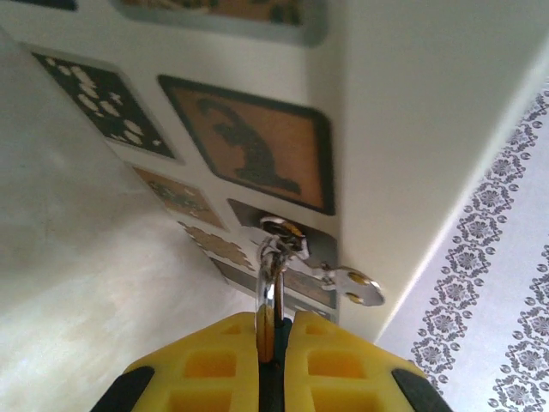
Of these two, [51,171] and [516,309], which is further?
[516,309]

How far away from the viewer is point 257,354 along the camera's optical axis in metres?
0.072

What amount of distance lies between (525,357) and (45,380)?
0.690m

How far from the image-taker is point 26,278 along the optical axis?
8.4 cm

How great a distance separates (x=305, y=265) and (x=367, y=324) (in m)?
0.035

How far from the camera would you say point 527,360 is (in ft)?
1.792

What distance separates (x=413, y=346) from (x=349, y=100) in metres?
0.670

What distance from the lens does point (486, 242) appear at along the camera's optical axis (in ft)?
1.943

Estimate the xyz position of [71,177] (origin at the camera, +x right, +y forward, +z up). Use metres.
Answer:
(-0.051, 0.086, 0.008)

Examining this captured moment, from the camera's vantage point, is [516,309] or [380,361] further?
[516,309]

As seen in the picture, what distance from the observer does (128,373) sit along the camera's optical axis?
0.062 m

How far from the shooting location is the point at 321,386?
0.059 m

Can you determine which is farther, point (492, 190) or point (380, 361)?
point (492, 190)

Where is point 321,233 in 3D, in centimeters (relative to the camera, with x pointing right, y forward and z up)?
(1.0, 6.6, -0.5)

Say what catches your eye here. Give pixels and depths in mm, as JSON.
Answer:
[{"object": "metal hasp", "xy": [356, 287], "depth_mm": 81}, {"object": "cream box", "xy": [412, 129], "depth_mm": 38}]

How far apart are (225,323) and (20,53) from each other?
7.2 centimetres

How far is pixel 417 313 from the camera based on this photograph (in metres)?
0.609

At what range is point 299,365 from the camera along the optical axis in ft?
0.213
